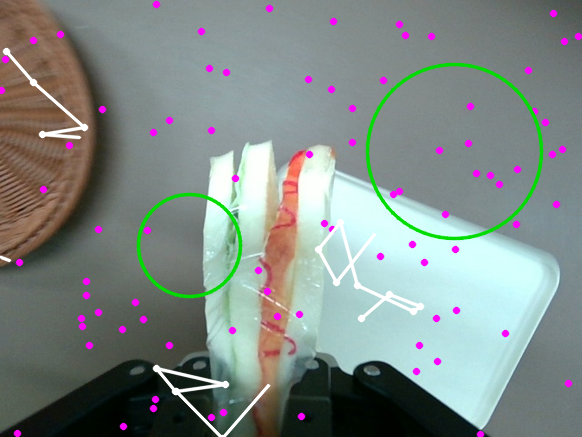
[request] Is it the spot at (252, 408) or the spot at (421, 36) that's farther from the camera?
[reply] the spot at (421, 36)
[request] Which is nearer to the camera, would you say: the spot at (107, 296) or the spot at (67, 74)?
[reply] the spot at (67, 74)
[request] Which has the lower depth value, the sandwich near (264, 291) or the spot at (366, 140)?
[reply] the sandwich near (264, 291)
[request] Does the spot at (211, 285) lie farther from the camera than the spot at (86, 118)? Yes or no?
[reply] no
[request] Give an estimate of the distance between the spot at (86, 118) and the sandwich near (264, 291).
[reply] 300 millimetres
